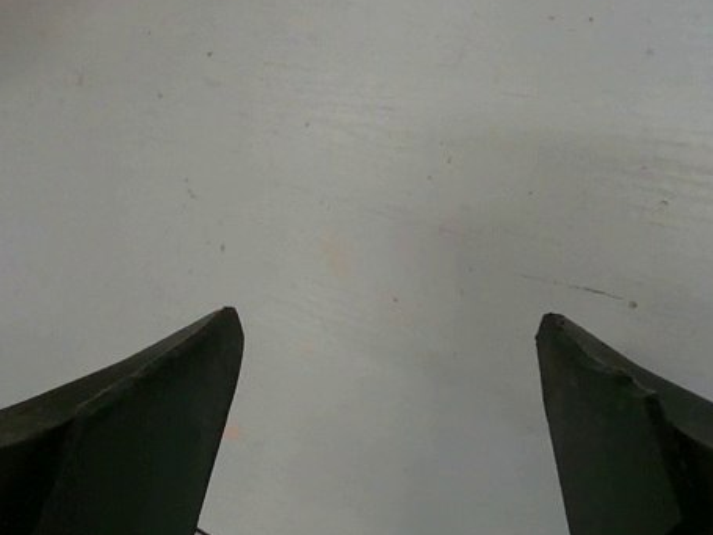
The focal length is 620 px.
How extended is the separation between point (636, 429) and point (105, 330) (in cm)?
31.0

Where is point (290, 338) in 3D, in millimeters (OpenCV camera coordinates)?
(-28, 31, 271)

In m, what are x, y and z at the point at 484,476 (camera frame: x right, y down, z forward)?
(0.047, 0.076, 0.221)

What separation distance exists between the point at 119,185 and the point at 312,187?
0.417 feet

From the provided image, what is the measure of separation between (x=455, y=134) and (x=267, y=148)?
9.2 centimetres

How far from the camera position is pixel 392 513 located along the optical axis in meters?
0.24

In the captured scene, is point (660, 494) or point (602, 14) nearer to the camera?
point (660, 494)

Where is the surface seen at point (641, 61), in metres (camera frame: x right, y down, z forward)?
(0.093, -0.067, 0.191)

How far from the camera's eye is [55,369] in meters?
0.36

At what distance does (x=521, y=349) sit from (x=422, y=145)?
0.09m

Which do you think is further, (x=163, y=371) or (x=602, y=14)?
(x=602, y=14)

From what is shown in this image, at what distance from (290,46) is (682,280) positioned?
18.7 centimetres

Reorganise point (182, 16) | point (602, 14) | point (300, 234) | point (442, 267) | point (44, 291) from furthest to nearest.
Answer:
point (44, 291), point (182, 16), point (300, 234), point (442, 267), point (602, 14)

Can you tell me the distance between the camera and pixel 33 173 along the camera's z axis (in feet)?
1.24

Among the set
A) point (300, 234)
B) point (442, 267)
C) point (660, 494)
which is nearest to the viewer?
point (660, 494)

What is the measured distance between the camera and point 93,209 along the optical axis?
347 mm

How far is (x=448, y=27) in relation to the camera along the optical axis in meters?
0.23

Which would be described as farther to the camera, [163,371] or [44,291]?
[44,291]

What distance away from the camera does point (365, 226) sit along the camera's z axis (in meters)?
0.25

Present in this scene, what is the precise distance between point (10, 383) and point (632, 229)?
367mm

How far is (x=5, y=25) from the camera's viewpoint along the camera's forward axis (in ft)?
1.30

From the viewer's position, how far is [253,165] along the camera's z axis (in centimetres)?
28.3

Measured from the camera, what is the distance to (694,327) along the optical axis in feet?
0.60
